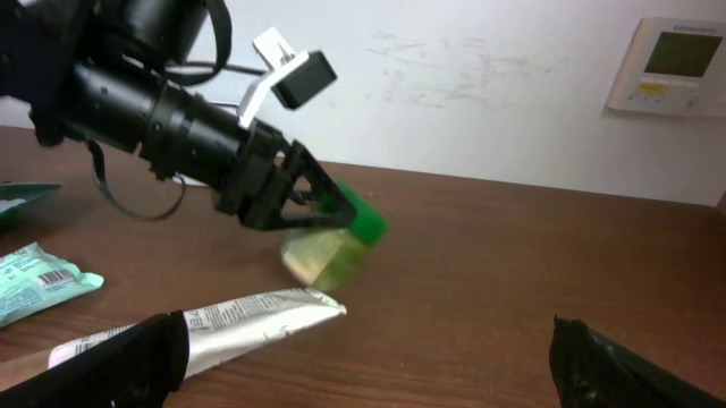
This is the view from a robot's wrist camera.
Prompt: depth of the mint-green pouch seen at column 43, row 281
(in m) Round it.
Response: 0.30 m

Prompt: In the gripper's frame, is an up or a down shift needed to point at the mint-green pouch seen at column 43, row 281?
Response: Down

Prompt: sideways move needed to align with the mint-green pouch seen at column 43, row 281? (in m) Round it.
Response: Left by 0.26 m

